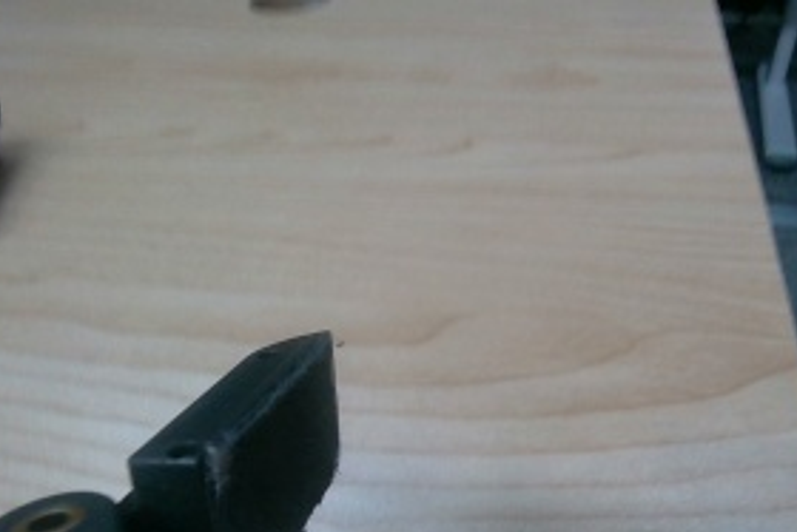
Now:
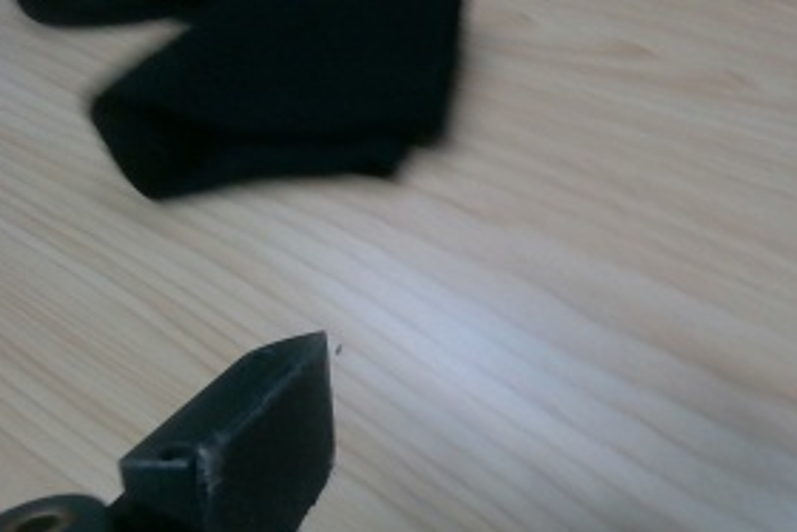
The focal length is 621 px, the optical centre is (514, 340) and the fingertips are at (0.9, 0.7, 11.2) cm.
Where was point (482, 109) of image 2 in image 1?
[28, 197]
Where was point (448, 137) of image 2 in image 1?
out of view
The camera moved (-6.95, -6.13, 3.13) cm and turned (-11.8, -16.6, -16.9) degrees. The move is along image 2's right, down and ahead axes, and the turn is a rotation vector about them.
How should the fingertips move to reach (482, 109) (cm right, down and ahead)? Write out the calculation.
Match in image 1: (28, 197)
Lens distortion: small
With the camera's turn undone = (28, 197) rotated by (11.8, 16.6, 16.9) degrees = (313, -16)
Parallax in x = 313 - 482 = -169 px
Pixels from centre = 313 - 514 = -201 px
Depth = (focal length · move right - pixels from centre · move ahead) / parallax = (621 · (-6.95) - (-201) · 3.13) / (-169) = (-4315.95 - (-629.13)) / (-169) = -3686.82 / (-169) = 21.8 cm
Right of the camera = (x - centre x) · depth / focal length = (482 - 514) · 21.8 / 621 = -1.1 cm
Down from the camera = (y - centre y) · depth / focal length = (109 - 340) · 21.8 / 621 = -8.1 cm
Offset = (right, down, depth) - fingertips = (-1.1, -8.1, 21.8) - (0.9, 0.7, 11.2) = (-2.0, -8.8, 10.6) cm
Would closing now pinch that exact spot? no
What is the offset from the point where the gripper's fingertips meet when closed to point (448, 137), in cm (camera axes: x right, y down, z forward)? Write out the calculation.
Match in image 1: out of view, so can't triangulate
Estimated depth ≈ 20.5 cm
Right of the camera = (x - centre x) · depth / focal length = (448 - 514) · 20.5 / 621 = -2.2 cm
Down from the camera = (y - centre y) · depth / focal length = (137 - 340) · 20.5 / 621 = -6.7 cm
Offset = (right, down, depth) - fingertips = (-2.2, -6.7, 20.5) - (0.9, 0.7, 11.2) = (-3.1, -7.4, 9.3) cm
Would closing now pinch that exact spot? no
